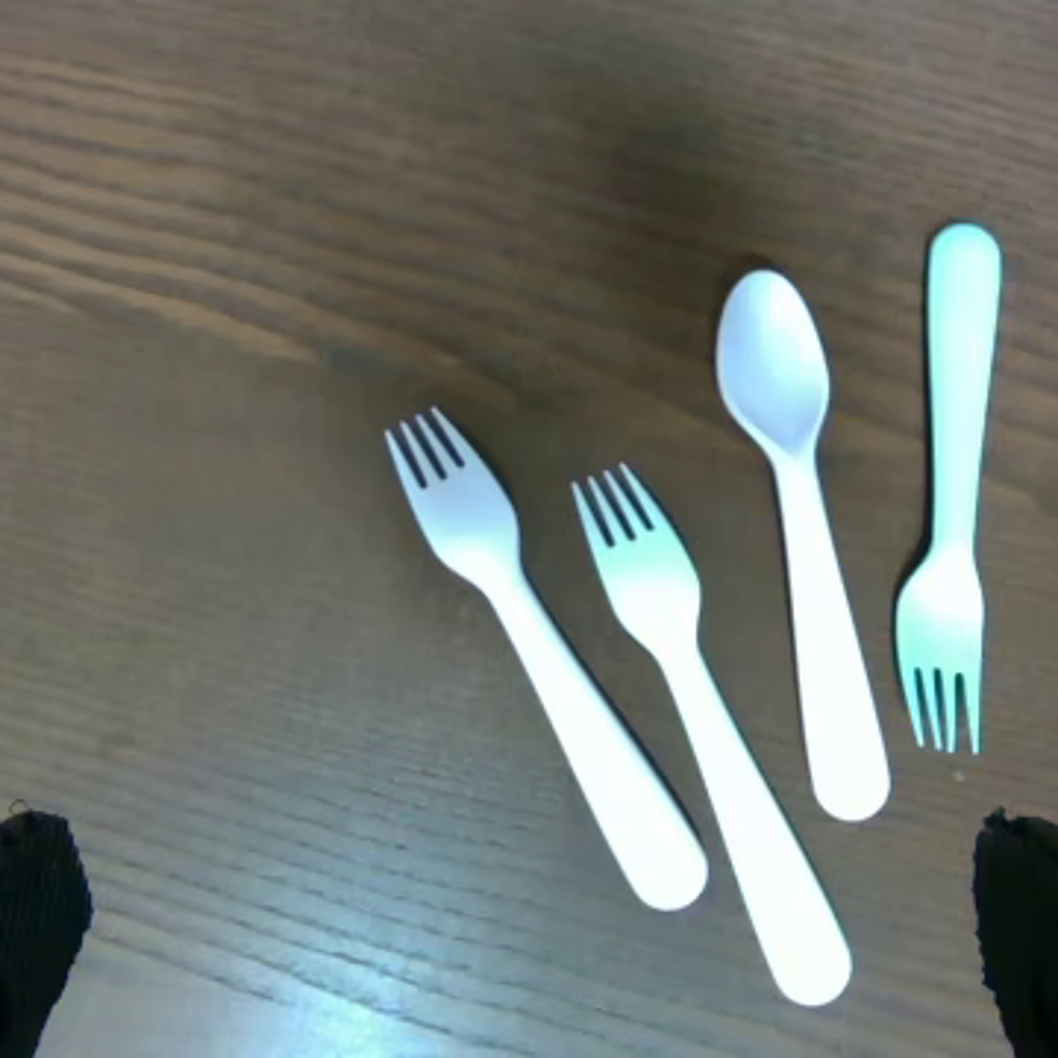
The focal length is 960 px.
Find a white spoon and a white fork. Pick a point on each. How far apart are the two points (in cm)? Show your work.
White spoon: pixel (777, 380), depth: about 28.6 cm
White fork: pixel (938, 601), depth: about 27.9 cm
Gap across the image: about 8.0 cm
Depth gap = 28.6 - 27.9 = 0.7 cm
Distance = sqrt(gap across the image^2 + depth gap^2) = sqrt(8.0^2 + 0.7^2) = 8.0 cm
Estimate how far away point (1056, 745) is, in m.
0.278
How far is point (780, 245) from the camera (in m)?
0.299
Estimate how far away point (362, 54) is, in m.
0.305
